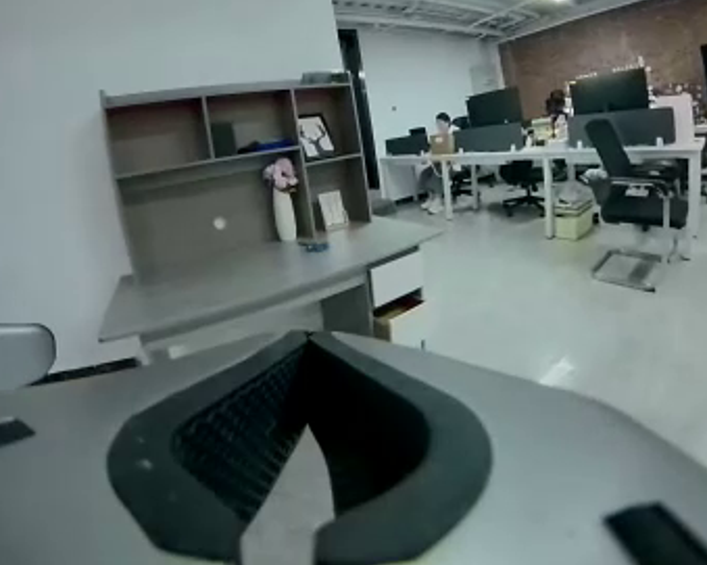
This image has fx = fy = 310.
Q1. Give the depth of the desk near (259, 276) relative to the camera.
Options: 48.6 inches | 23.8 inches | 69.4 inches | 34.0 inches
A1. 34.0 inches

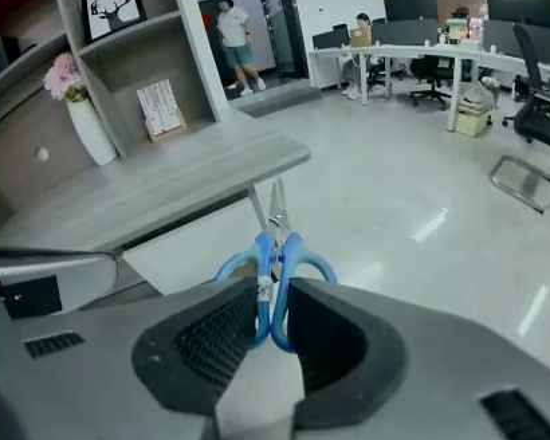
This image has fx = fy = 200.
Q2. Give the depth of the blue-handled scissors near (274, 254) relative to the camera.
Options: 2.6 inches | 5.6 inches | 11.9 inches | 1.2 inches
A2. 5.6 inches

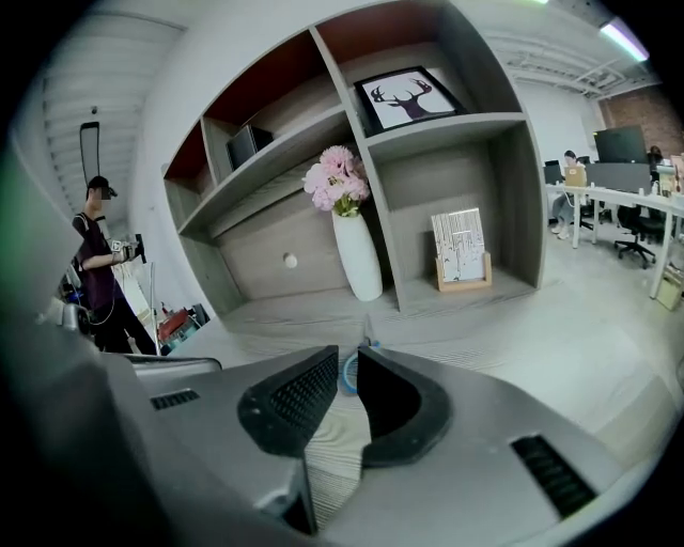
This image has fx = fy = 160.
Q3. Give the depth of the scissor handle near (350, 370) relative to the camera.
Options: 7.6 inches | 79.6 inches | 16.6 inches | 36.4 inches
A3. 7.6 inches

